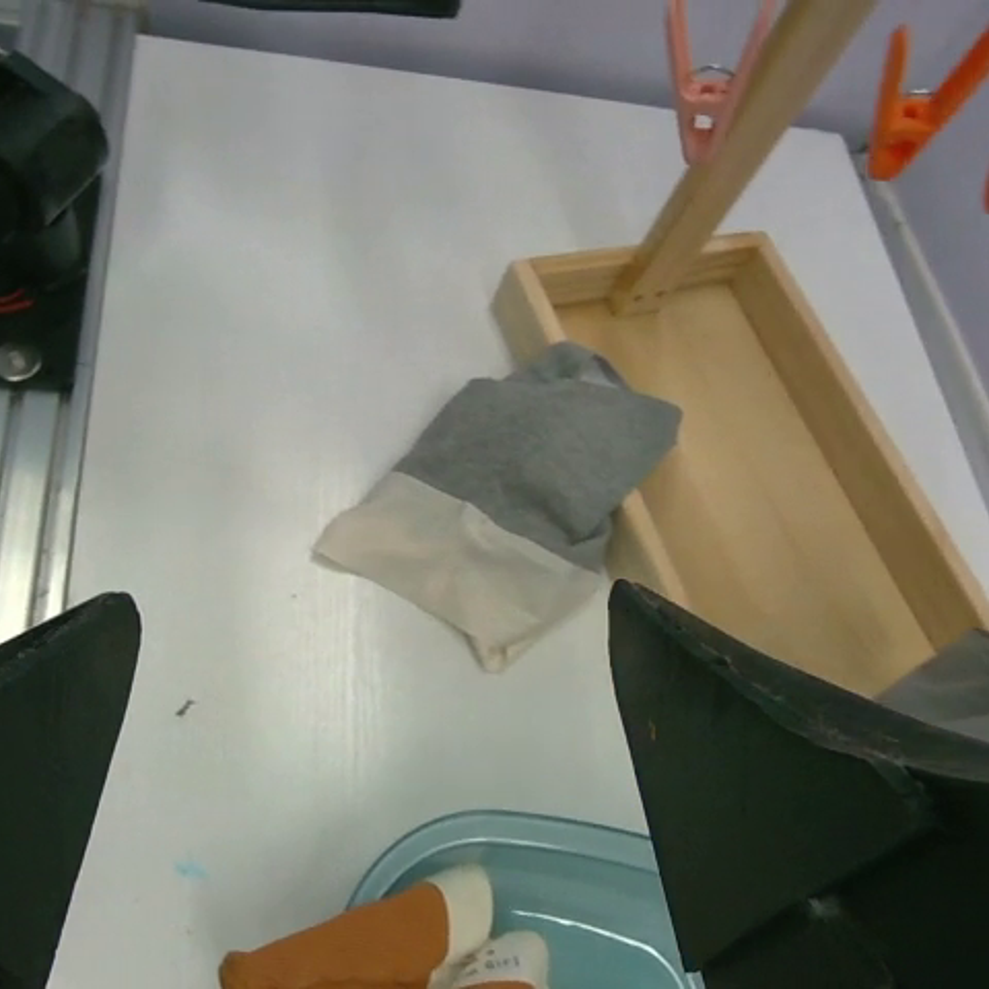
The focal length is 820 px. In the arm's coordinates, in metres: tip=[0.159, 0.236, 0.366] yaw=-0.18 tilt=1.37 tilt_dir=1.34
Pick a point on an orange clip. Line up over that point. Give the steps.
Orange clip: pixel (911, 118)
Going straight down, the gripper lands at: (245, 826)
Error right in the picture ≈ 0.195 m
Error up in the picture ≈ 0.199 m
Picture right, in the arm's axes = (cos(yaw), sin(yaw)) = (cos(-0.18), sin(-0.18)) = (0.984, -0.179)
Picture up, in the arm's axes = (-sin(yaw), cos(yaw)) = (0.179, 0.984)
Move = error right * picture right + error up * picture up = 0.195 * (0.984, -0.179) + 0.199 * (0.179, 0.984) = (0.228, 0.161) m
New position = tip + move = (0.159, 0.236) + (0.228, 0.161) = (0.387, 0.397) m
Length of the move = sqrt(0.228^2 + 0.161^2) = 0.279 m
Lined up to begin with (within 0.02 m)? 0.279 >= 0.02, so no
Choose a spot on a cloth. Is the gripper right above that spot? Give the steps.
Cloth: pixel (485, 526)
Going straight down, the gripper lands at: (245, 826)
Error right in the picture ≈ 0.135 m
Error up in the picture ≈ 0.176 m
Picture right, in the arm's axes = (cos(yaw), sin(yaw)) = (cos(-0.18), sin(-0.18)) = (0.984, -0.179)
Picture up, in the arm's axes = (-sin(yaw), cos(yaw)) = (0.179, 0.984)
Move = error right * picture right + error up * picture up = 0.135 * (0.984, -0.179) + 0.176 * (0.179, 0.984) = (0.164, 0.149) m
New position = tip + move = (0.159, 0.236) + (0.164, 0.149) = (0.323, 0.385) m
Length of the move = sqrt(0.164^2 + 0.149^2) = 0.222 m
Lined up (within 0.02 m)? 0.222 >= 0.02, so no
